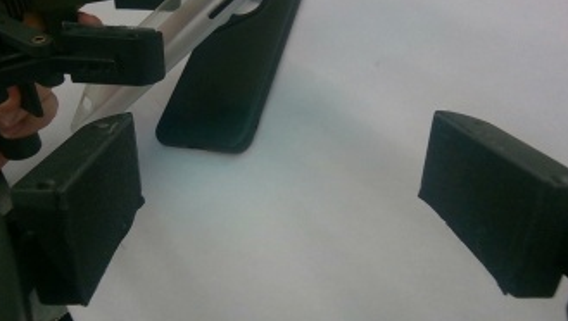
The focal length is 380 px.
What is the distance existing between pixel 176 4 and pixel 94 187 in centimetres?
16.1

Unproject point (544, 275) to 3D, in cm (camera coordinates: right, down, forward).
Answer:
(4.8, 2.1, 7.4)

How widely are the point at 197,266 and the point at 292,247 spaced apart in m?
0.058

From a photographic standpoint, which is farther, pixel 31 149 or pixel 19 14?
pixel 31 149

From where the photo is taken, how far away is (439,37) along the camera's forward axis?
24.1cm

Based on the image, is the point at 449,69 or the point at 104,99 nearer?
the point at 104,99

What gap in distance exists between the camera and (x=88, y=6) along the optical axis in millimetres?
392

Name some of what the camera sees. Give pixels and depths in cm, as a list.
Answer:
- black phone case (230, 76): 26.6 cm

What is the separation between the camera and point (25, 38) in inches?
5.51

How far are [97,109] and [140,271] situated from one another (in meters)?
0.102

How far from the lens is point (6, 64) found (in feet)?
0.455

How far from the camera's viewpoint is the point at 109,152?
0.081 meters

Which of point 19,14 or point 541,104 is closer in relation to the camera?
point 19,14

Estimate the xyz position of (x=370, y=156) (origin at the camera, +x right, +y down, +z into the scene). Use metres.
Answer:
(0.048, -0.003, 0.218)

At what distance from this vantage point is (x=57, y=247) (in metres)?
0.066

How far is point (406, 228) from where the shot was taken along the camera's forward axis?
0.636 feet

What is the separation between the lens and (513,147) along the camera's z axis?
0.265 ft

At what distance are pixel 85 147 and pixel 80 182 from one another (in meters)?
0.013
